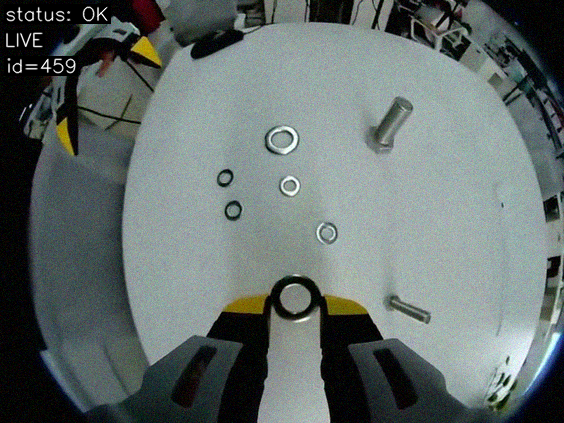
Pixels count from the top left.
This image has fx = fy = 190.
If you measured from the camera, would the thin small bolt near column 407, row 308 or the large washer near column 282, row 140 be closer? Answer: the thin small bolt
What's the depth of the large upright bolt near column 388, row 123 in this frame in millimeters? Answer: 140 mm
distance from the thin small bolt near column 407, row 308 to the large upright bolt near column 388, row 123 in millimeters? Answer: 165 mm
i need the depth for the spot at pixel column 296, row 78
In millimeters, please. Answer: 205 mm
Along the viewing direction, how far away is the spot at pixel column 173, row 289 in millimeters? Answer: 157 mm
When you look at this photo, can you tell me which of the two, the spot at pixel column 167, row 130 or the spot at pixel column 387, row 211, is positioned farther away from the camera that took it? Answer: the spot at pixel column 167, row 130
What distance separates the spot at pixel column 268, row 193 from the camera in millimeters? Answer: 174 mm
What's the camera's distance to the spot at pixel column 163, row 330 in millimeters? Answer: 147 mm
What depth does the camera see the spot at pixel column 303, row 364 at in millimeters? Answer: 140 mm
